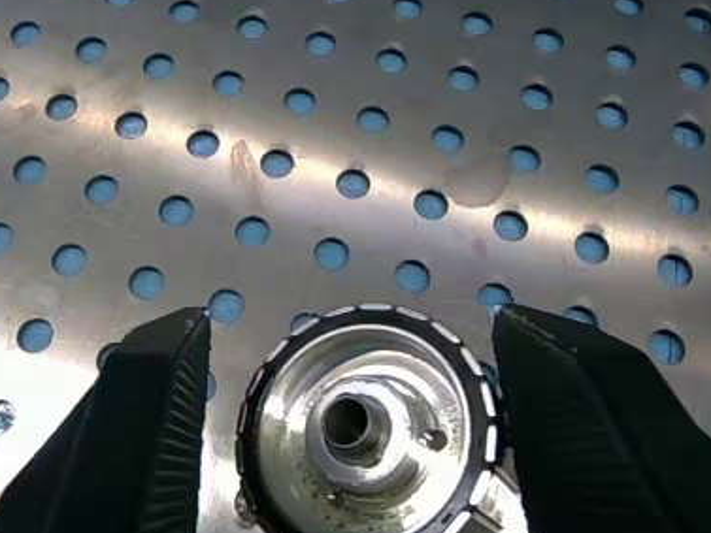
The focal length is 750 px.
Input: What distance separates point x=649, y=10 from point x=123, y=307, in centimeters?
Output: Straight line: 15.8 centimeters.
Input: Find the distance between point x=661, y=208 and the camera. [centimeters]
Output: Estimated at 18.2 centimeters.
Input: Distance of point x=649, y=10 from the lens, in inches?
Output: About 8.1 inches from the camera.
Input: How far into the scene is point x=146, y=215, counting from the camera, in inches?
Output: Estimated at 6.6 inches.
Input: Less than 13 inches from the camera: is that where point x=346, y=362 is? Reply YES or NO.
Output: YES
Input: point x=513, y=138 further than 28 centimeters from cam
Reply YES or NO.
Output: NO
